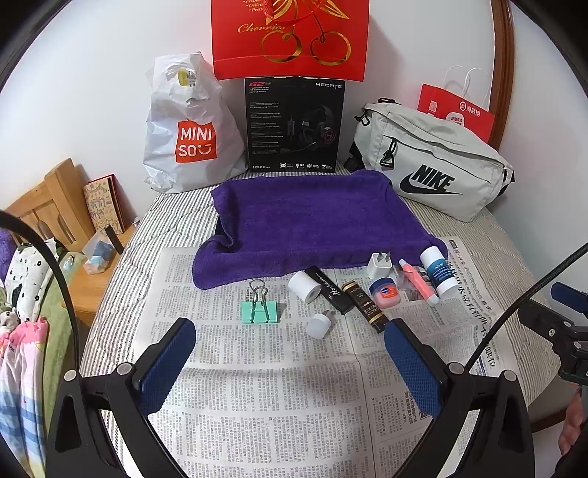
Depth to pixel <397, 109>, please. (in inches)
14.7 inches.

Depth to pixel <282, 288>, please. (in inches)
11.7 inches.

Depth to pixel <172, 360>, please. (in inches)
3.2 inches.

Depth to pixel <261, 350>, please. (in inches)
9.2 inches.

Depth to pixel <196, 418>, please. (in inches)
6.8 inches.

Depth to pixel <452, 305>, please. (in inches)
10.6 inches.

